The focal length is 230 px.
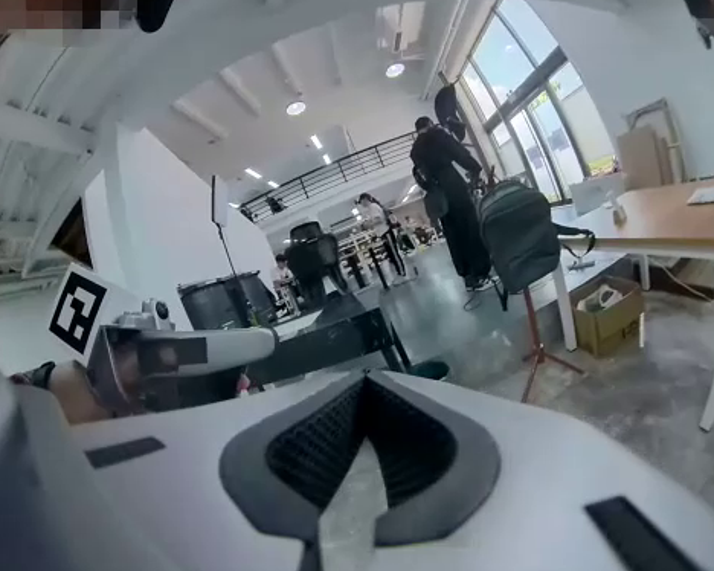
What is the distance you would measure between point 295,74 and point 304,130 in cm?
167.0

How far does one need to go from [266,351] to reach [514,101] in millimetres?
6005

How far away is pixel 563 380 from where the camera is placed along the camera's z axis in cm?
96.9

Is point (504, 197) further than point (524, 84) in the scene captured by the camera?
No

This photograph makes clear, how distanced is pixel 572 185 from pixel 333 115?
19.953 ft

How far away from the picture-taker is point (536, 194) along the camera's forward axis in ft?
2.218

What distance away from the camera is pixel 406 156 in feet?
19.828

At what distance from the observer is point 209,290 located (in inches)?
76.37

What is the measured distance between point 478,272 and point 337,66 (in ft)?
19.502

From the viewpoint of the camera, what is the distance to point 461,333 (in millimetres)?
1437

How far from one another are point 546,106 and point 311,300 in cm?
523.6

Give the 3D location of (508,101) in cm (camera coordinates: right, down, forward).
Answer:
(329.2, -391.7, 346.4)

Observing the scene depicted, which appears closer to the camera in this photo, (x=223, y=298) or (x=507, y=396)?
(x=507, y=396)

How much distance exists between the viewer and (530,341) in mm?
1262

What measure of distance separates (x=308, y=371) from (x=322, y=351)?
106mm

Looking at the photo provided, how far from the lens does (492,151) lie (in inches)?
194.30

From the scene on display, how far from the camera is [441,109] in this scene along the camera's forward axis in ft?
2.826

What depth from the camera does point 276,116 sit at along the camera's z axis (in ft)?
17.073

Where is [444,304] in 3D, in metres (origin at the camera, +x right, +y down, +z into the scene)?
(0.810, 0.186, 2.049)

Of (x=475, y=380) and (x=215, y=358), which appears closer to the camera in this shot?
(x=215, y=358)

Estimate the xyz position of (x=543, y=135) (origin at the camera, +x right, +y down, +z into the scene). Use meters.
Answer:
(3.737, -2.918, 3.191)

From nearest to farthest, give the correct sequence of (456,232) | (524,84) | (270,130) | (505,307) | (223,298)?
(505,307) → (456,232) → (223,298) → (524,84) → (270,130)

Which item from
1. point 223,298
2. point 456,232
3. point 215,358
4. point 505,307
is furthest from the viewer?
point 223,298
